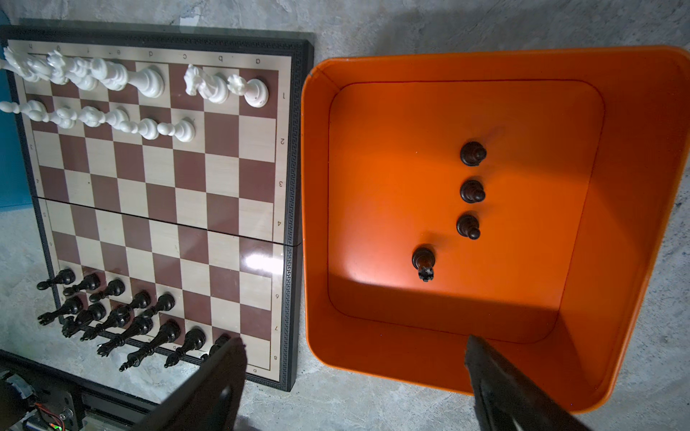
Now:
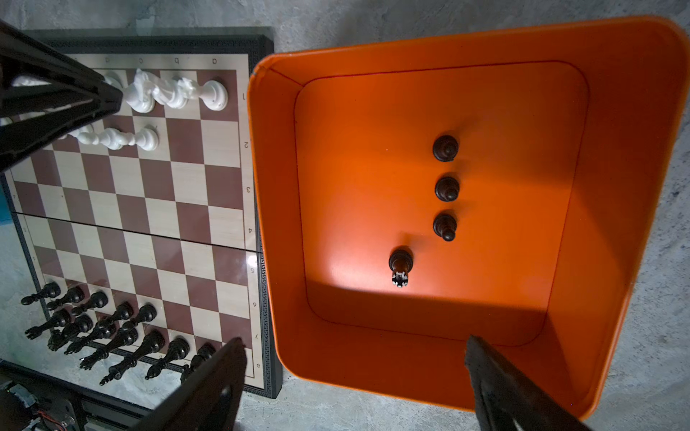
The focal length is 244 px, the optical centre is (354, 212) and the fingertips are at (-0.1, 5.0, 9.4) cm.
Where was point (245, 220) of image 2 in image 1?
[275, 213]
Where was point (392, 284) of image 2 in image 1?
[415, 280]
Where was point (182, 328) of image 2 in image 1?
[200, 318]
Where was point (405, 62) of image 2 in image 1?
[440, 73]
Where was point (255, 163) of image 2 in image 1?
[303, 159]
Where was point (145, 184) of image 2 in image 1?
[176, 174]
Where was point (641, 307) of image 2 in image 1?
[645, 308]
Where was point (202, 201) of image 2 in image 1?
[233, 193]
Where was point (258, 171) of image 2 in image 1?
[304, 167]
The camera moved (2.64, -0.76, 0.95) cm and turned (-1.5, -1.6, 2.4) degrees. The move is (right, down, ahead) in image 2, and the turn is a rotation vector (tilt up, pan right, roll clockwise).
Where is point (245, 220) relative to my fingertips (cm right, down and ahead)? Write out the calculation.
In image 1: (275, 213)
Lens distortion: small
Without the rotation = (275, 213) rotated by (1.5, 1.6, -2.4) degrees = (282, 210)
Disparity in x = 282 − 245 = 37 px
Pixels from centre = 282 − 354 = -72 px
Depth = (focal length × move right − pixels from centre × move ahead) ÷ disparity = (244 × 2.64 − (-72) × 0.95) ÷ 37 = (644.16 − (-68.4)) ÷ 37 = 712.56 ÷ 37 = 19.3 cm
Right of the camera = (x − centre x) × depth ÷ focal length = (245 − 354) × 19.3 ÷ 244 = -8.6 cm
Down from the camera = (y − centre y) × depth ÷ focal length = (220 − 212) × 19.3 ÷ 244 = 0.6 cm
From the fingertips = (right, down, depth) − fingertips = (-8.6, 0.6, 19.3) − (-0.1, 5.0, 9.4) = (-8.5, -4.4, 9.9) cm
Between the fingers? no
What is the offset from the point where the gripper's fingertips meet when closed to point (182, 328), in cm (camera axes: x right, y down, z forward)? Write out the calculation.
In image 1: (200, 318)
Lens distortion: small
Without the rotation = (200, 318) rotated by (1.5, 1.6, -2.4) degrees = (215, 315)
Disparity in x = 215 − 182 = 33 px
Pixels from centre = 215 − 354 = -139 px
Depth = (focal length × move right − pixels from centre × move ahead) ÷ disparity = (244 × 2.64 − (-139) × 0.95) ÷ 33 = (644.16 − (-132.05)) ÷ 33 = 776.21 ÷ 33 = 23.5 cm
Right of the camera ≈ -16.8 cm
Down from the camera ≈ 10.5 cm
From the fingertips = (right, down, depth) − fingertips = (-16.8, 10.5, 23.5) − (-0.1, 5.0, 9.4) = (-16.7, 5.5, 14.1) cm
Between the fingers? no
